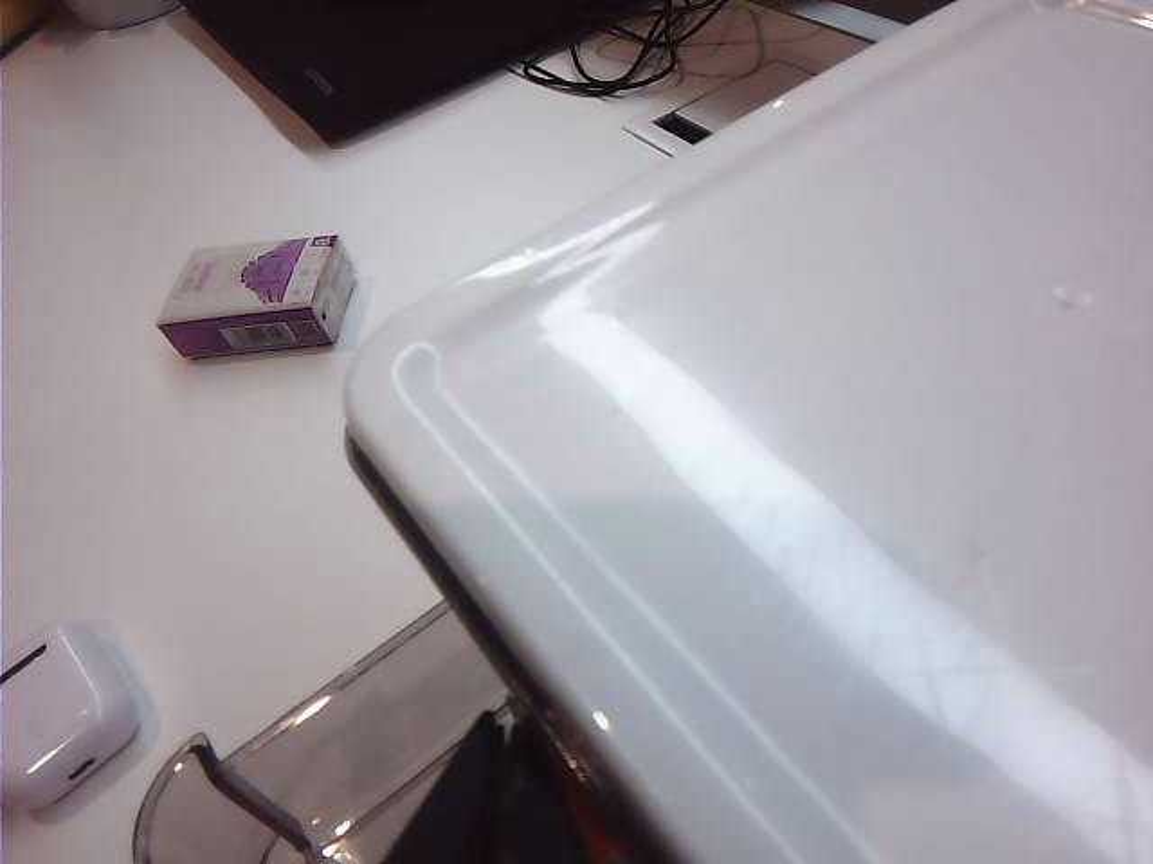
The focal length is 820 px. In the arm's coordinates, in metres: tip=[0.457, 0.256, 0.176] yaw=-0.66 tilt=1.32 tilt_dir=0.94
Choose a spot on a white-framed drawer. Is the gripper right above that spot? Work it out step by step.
White-framed drawer: at (811, 413)
Spot straight below the gripper: (510, 747)
Offset right in the picture: about 0.039 m
Offset up in the picture: about 0.034 m
Picture right, in the arm's axes = (cos(yaw), sin(yaw)) = (cos(-0.66), sin(-0.66)) = (0.790, -0.613)
Picture up, in the arm's axes = (-sin(yaw), cos(yaw)) = (0.613, 0.790)
Move = offset right * picture right + offset up * picture up = 0.039 * (0.790, -0.613) + 0.034 * (0.613, 0.790) = (0.052, 0.003) m
Goal = tip + move = (0.457, 0.256) + (0.052, 0.003) = (0.509, 0.259) m
Distance to move = sqrt(0.052^2 + 0.003^2) = 0.052 m
Lined up (within 0.02 m)? 0.052 >= 0.02, so no
